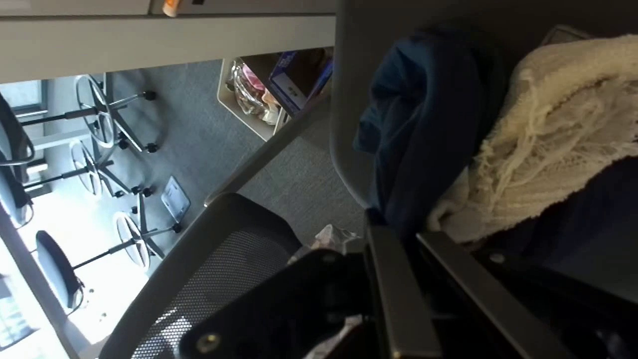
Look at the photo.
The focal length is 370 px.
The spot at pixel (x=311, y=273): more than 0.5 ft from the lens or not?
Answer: No
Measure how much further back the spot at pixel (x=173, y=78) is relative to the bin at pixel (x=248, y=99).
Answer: 1.9 ft
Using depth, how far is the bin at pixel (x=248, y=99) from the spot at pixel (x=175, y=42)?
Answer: 3.5 ft
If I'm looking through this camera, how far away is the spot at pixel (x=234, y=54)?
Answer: 2.5 ft
